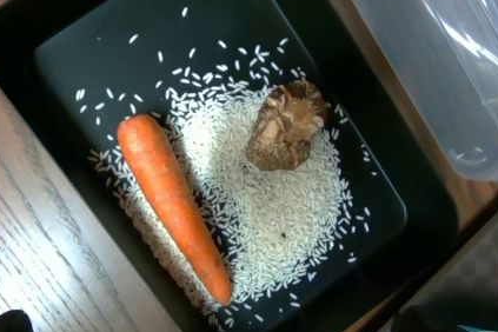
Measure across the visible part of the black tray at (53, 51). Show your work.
Physical size ≈ 19.3 cm
Edges: (101, 221), (351, 41)
Size in pixels = √((351 − 101)² + (221 − 41)²) = 308 px
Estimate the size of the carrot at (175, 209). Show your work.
Physical size ≈ 13.4 cm
Edges: (130, 118), (223, 304)
Size in pixels = √((223 − 130)² + (304 − 118)²) = 208 px
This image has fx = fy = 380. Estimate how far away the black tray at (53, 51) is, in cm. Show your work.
Distance = focal length × physical size ÷ size in pixels = 380 × 19.3 ÷ 308 = 23.8 cm
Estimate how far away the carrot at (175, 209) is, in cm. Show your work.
Distance = focal length × physical size ÷ size in pixels = 380 × 13.4 ÷ 208 = 24.5 cm
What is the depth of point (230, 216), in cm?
26.3
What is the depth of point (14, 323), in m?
0.087
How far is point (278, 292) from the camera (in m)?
0.272
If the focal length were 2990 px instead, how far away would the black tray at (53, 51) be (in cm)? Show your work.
Distance = focal length × physical size ÷ size in pixels = 2990 × 19.3 ÷ 308 = 187.4 cm
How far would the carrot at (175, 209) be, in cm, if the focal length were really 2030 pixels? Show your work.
Distance = focal length × physical size ÷ size in pixels = 2030 × 13.4 ÷ 208 = 130.8 cm
